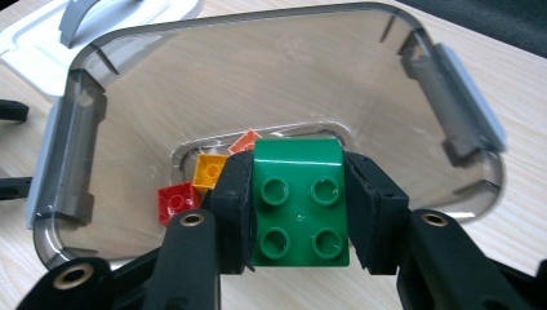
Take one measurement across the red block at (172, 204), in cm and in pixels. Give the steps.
True size ≈ 3.7 cm
Edges: (158, 208), (199, 197)
Apparent size = √((199 − 158)² + (208 − 197)²) = 42 px
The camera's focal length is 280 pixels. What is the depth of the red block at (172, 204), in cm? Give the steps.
Depth = focal length × true size ÷ apparent size = 280 × 3.7 ÷ 42 = 24.7 cm
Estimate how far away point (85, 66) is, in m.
0.18
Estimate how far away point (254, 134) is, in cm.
27.5
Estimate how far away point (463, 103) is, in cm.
16.8
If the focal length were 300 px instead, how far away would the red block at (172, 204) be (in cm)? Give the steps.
Depth = focal length × true size ÷ apparent size = 300 × 3.7 ÷ 42 = 26.4 cm
